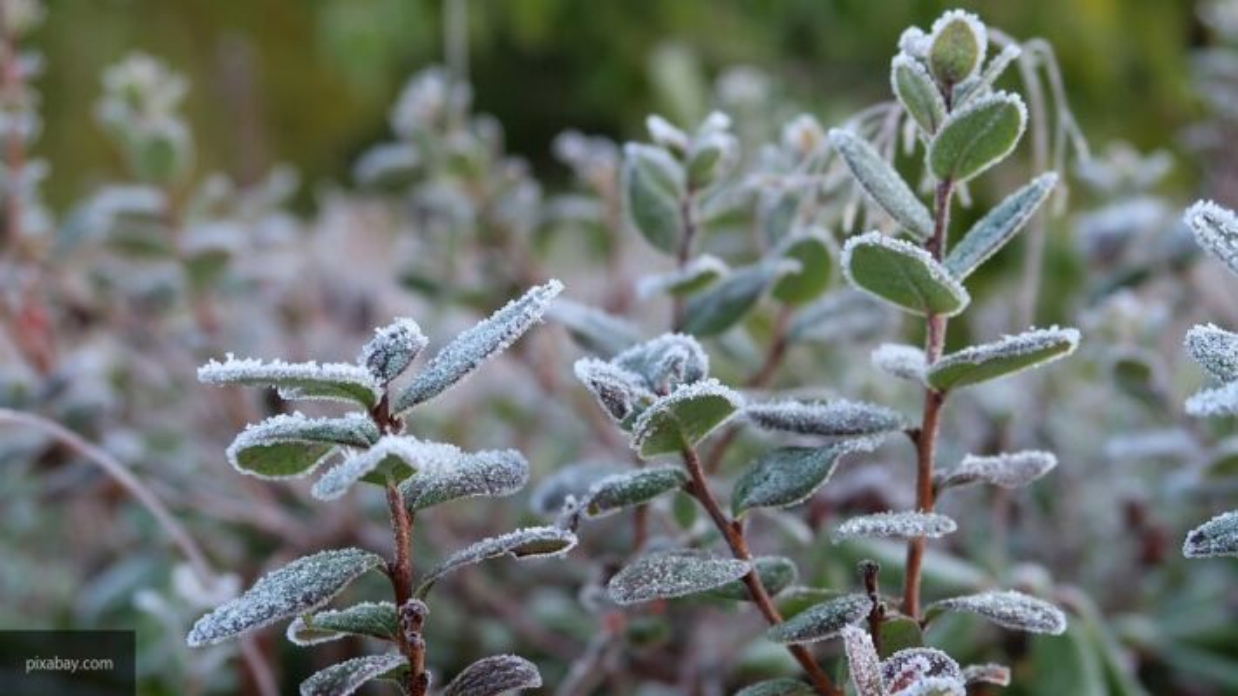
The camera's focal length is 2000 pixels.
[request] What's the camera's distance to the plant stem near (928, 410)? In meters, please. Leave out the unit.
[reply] 0.273
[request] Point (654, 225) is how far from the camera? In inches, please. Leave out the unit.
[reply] 13.8
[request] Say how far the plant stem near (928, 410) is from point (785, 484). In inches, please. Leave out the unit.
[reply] 0.9
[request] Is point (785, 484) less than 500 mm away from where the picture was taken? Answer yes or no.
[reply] Yes
